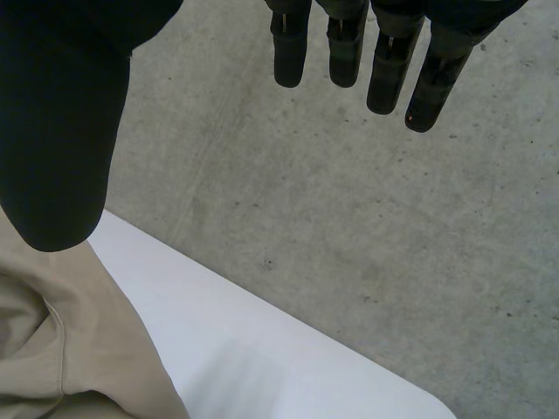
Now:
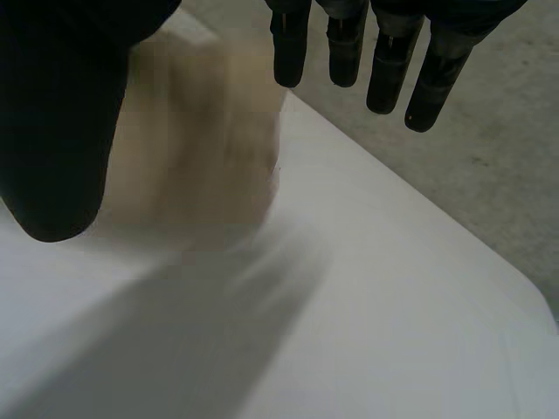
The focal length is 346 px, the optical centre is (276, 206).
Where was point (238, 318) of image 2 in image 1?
out of view
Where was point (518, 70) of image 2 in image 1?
[377, 222]
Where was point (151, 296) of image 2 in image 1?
out of view
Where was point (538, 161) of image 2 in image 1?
[414, 293]
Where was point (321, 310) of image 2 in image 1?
out of view
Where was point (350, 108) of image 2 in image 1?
[246, 266]
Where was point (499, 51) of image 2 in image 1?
[358, 209]
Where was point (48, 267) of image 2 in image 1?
out of view
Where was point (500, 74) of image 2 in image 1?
[364, 226]
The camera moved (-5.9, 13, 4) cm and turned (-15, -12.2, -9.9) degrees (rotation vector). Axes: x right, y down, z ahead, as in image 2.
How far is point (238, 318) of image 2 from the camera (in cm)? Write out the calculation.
Match in image 1: out of view, so can't triangulate
Estimated depth ≈ 22.1 cm
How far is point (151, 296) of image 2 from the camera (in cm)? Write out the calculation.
Match in image 1: out of view, so can't triangulate
Estimated depth ≈ 20.0 cm
